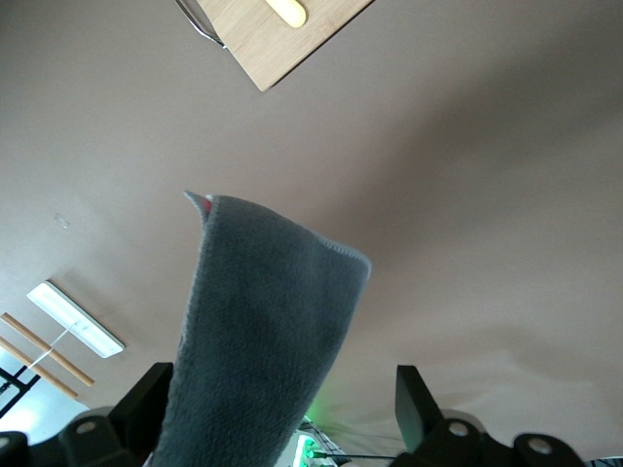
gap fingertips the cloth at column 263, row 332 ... 2.1 cm
